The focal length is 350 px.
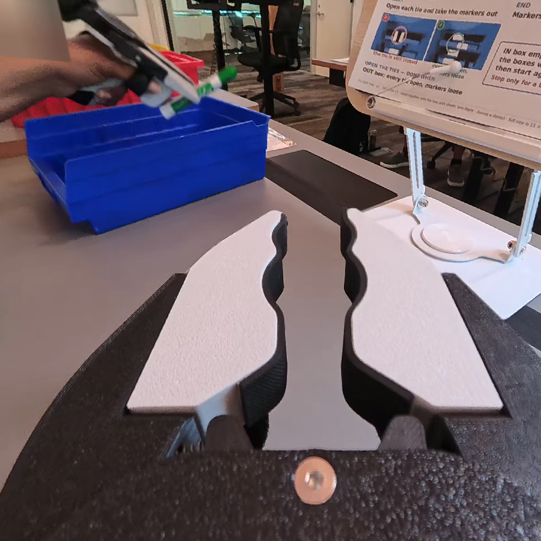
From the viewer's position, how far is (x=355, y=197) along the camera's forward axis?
1.690 ft

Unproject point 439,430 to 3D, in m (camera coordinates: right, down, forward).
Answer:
(0.031, 0.028, 0.061)

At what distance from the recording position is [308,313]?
33.7 cm

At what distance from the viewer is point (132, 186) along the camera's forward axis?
45.5 centimetres

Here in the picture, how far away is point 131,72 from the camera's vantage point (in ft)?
1.428

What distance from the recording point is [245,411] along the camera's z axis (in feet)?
0.244

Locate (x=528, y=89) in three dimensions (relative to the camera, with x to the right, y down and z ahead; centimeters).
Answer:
(20.5, -14.4, 23.7)

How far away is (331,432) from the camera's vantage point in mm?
250

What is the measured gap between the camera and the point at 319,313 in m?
0.336

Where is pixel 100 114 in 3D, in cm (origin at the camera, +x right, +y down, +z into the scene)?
(-26.3, -25.3, 57.5)

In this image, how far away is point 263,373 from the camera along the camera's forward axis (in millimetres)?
72

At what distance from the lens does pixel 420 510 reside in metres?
0.048

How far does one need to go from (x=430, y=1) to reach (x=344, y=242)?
0.328m
